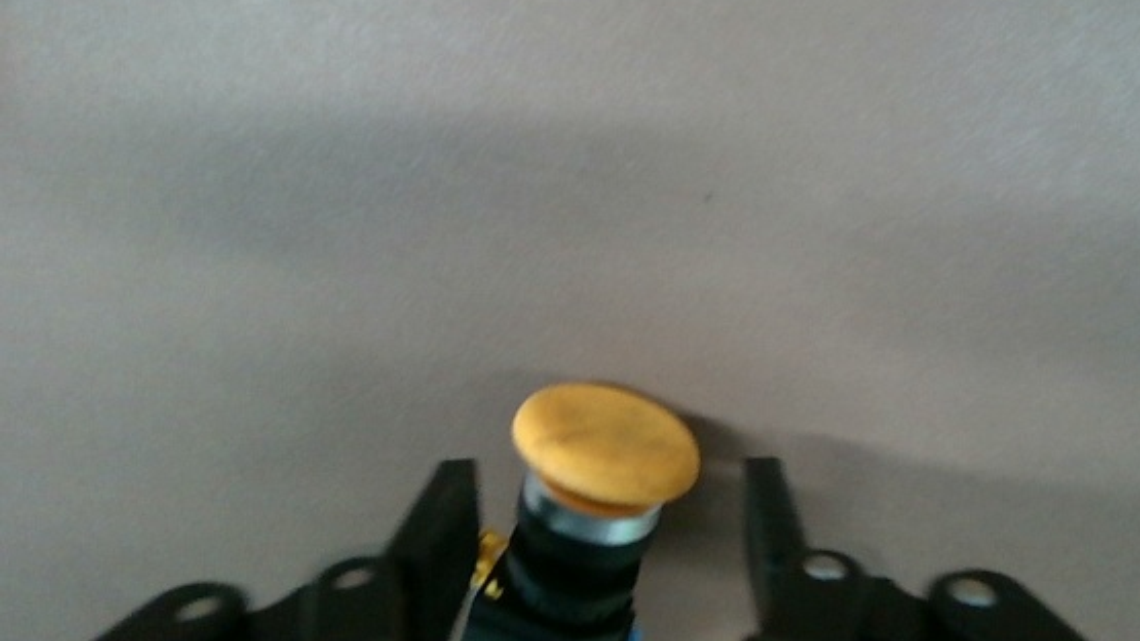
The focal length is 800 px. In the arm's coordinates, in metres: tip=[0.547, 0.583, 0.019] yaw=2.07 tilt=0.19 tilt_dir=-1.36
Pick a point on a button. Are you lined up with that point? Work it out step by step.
Button: at (600, 446)
Where the gripper would land: (610, 496)
Offset right in the image ≈ 0.000 m
Offset up in the image ≈ 0.013 m
Image right, in the arm's axes = (cos(yaw), sin(yaw)) = (cos(2.07), sin(2.07)) = (-0.479, 0.878)
Image up, in the arm's axes = (-sin(yaw), cos(yaw)) = (-0.878, -0.479)
Move = offset right · image right + offset up · image up = 0.000 · (-0.479, 0.878) + 0.013 · (-0.878, -0.479) = (-0.011, -0.006) m
New position = tip + move = (0.547, 0.583) + (-0.011, -0.006) = (0.536, 0.577) m
Distance to move = √((-0.011)² + (-0.006)²) = 0.013 m
Lined up (within 0.02 m)? 0.013 < 0.02, so yes
